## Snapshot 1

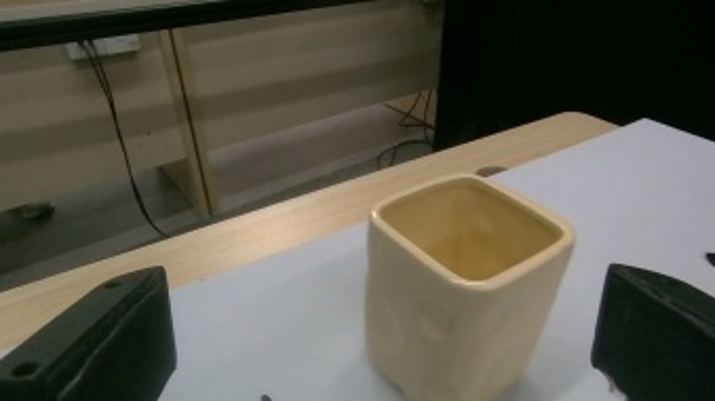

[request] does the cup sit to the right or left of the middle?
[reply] right
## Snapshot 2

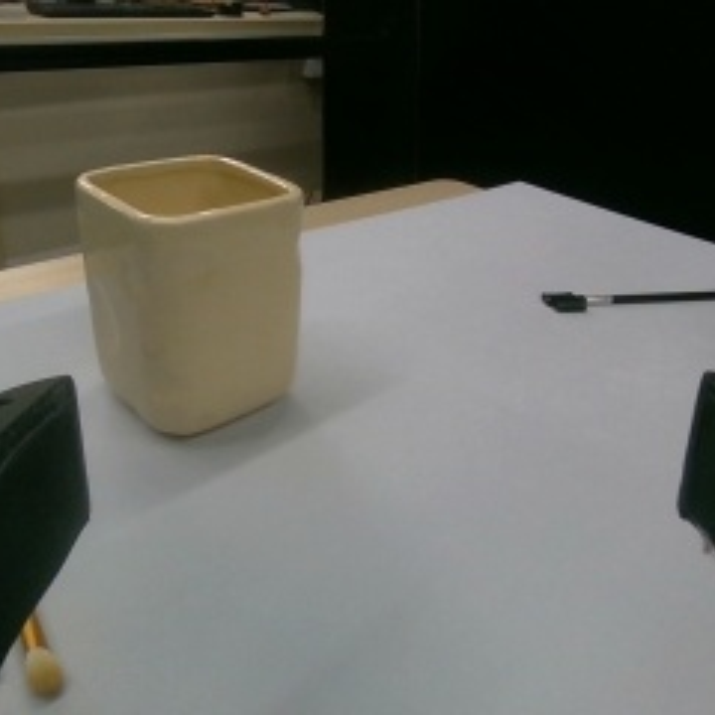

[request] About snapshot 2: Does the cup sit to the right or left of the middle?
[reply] left
